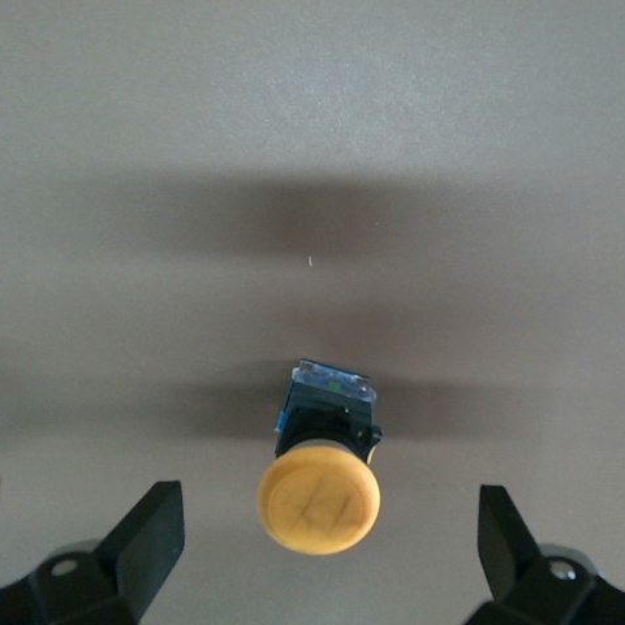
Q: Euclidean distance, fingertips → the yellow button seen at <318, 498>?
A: 11 millimetres.
